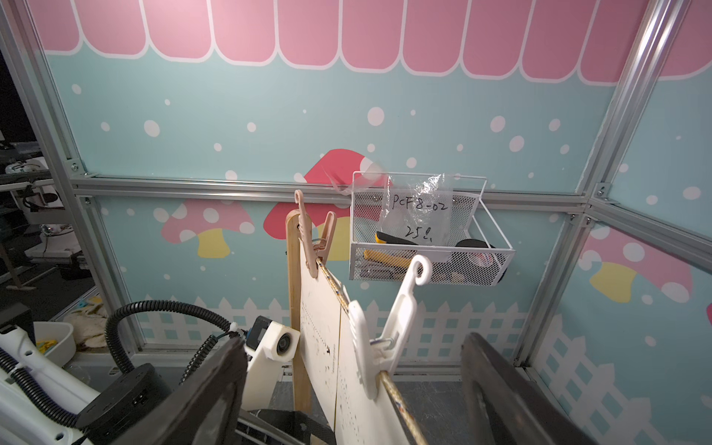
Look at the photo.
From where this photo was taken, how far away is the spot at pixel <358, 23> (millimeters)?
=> 406 millimeters, roughly.
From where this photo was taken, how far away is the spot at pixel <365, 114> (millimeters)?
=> 456 millimeters, roughly.
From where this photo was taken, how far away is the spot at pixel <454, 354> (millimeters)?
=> 694 millimeters, roughly.
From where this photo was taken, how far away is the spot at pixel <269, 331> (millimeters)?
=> 257 millimeters, roughly.
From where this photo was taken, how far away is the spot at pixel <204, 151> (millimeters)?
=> 468 millimeters, roughly.
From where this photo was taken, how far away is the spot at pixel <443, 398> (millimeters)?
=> 565 millimeters, roughly.
